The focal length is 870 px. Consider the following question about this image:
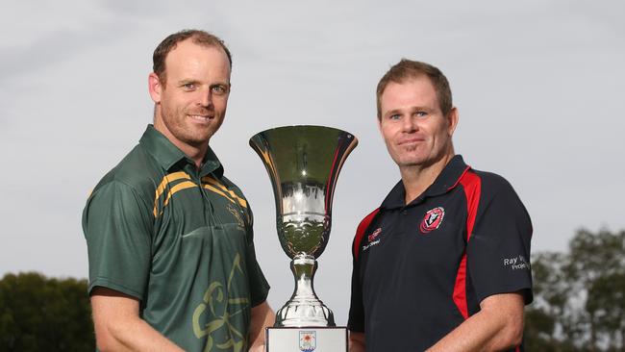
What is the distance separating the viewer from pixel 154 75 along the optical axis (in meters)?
5.21

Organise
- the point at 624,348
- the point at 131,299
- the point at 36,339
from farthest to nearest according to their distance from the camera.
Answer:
1. the point at 624,348
2. the point at 36,339
3. the point at 131,299

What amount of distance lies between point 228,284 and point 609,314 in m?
51.5

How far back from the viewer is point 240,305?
16.7 feet

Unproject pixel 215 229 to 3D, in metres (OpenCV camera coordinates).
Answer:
(-0.56, 0.31, 5.01)

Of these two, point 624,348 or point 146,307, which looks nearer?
point 146,307

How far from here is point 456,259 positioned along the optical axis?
16.0ft

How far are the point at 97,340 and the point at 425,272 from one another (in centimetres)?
185

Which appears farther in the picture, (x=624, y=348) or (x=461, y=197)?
(x=624, y=348)

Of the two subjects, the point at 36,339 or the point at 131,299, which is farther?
the point at 36,339

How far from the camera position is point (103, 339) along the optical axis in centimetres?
462

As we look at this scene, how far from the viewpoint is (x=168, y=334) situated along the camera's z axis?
476 cm

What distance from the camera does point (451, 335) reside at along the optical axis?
466 cm

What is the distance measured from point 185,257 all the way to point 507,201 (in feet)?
6.00

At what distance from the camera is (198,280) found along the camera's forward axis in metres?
4.84

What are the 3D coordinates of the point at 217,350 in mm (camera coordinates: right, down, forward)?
(-535, 986, 4902)

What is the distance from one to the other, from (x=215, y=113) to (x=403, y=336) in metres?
1.69

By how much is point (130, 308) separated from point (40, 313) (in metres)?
36.7

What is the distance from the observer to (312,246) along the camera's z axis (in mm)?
5266

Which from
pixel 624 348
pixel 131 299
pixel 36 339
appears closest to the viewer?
pixel 131 299

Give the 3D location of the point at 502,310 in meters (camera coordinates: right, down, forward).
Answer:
(1.02, 0.72, 4.66)

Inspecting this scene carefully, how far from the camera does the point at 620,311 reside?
5166cm

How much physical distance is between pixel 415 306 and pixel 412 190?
2.64ft
